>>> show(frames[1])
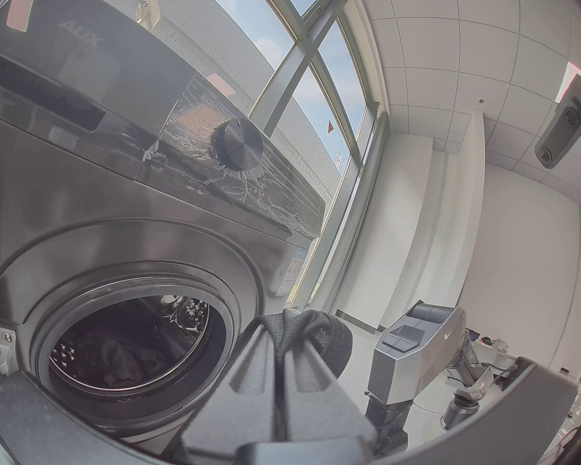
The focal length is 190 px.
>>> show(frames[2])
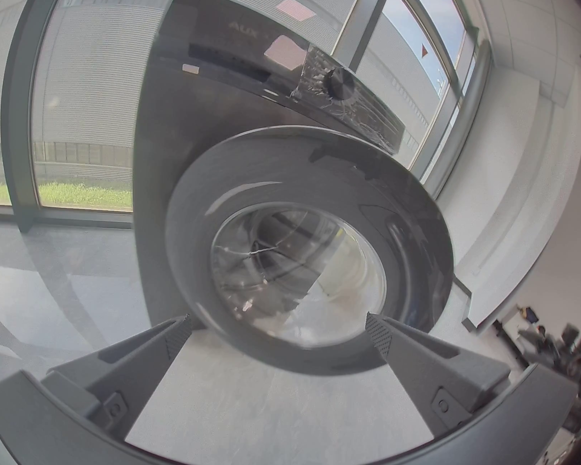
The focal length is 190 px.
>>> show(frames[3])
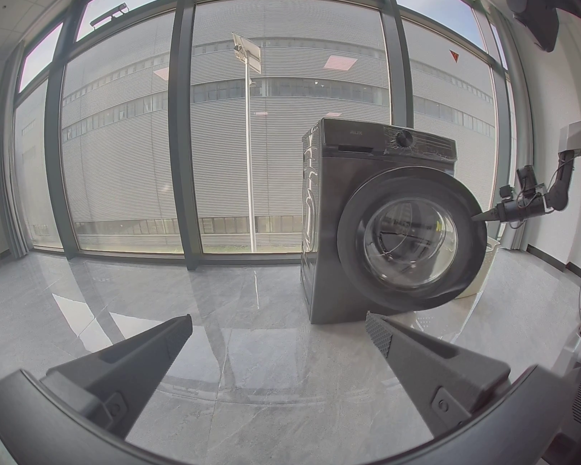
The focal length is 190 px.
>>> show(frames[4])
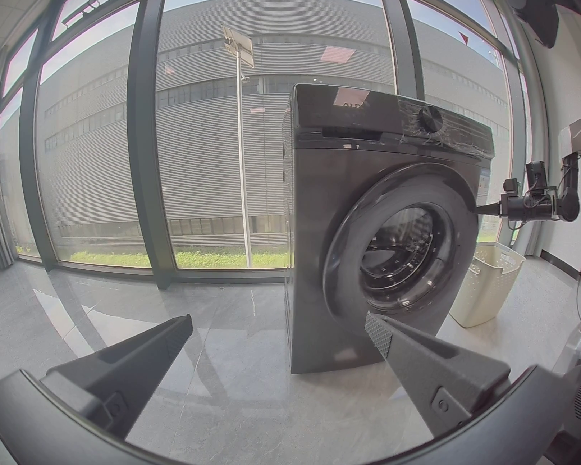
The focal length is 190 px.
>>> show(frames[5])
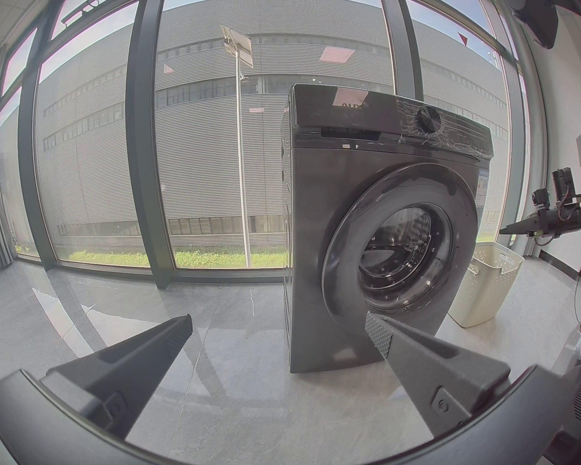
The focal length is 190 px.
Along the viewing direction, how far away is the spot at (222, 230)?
About 103.9 cm
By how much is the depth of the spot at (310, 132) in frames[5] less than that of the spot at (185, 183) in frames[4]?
61.9 cm
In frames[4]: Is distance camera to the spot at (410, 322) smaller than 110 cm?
Yes
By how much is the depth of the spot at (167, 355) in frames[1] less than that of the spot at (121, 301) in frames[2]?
17.1 cm
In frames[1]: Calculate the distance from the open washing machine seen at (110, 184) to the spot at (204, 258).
About 13.2 cm
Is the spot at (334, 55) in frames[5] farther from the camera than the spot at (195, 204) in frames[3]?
No
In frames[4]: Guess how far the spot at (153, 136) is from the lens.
About 78.5 cm
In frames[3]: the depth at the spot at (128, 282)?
About 97.6 cm
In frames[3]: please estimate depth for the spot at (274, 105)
About 101.6 cm
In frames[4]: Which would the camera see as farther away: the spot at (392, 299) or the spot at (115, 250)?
The spot at (115, 250)
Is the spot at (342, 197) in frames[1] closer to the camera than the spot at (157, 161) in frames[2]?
No
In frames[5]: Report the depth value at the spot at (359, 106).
About 29.2 cm
